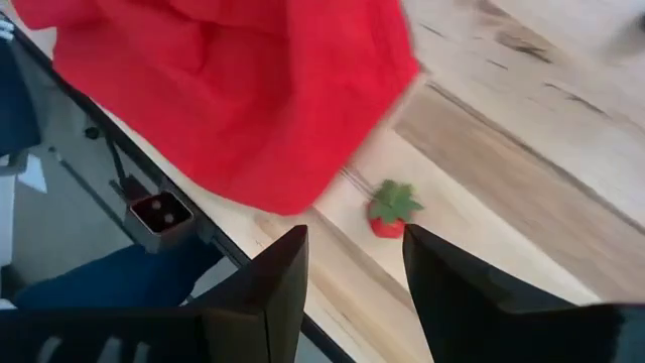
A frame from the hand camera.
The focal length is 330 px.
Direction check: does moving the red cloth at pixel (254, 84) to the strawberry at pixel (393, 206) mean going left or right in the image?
right

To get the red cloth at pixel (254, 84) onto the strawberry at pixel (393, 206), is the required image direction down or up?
down

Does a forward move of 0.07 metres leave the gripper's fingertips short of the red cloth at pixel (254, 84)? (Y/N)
Y

